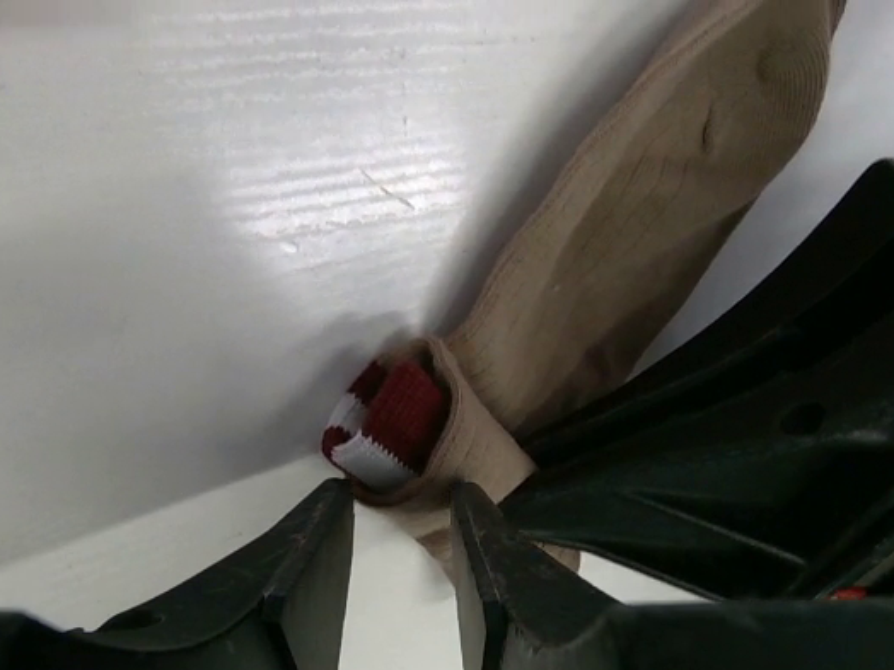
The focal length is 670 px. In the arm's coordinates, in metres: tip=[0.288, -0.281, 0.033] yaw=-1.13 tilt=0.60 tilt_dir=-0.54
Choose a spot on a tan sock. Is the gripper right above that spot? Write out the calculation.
Tan sock: pixel (657, 186)
Spot straight below the gripper: (392, 482)
Offset right in the image ~ 0.084 m
Offset up in the image ~ 0.052 m
Image right, in the arm's axes = (cos(yaw), sin(yaw)) = (cos(-1.13), sin(-1.13)) = (0.427, -0.904)
Image up, in the arm's axes = (-sin(yaw), cos(yaw)) = (0.904, 0.427)
Move = offset right * image right + offset up * image up = 0.084 * (0.427, -0.904) + 0.052 * (0.904, 0.427) = (0.083, -0.054) m
Target = tip + move = (0.288, -0.281) + (0.083, -0.054) = (0.371, -0.335) m
Distance to move = sqrt(0.083**2 + (-0.054)**2) = 0.099 m
Lined up (within 0.02 m)? 0.099 >= 0.02, so no
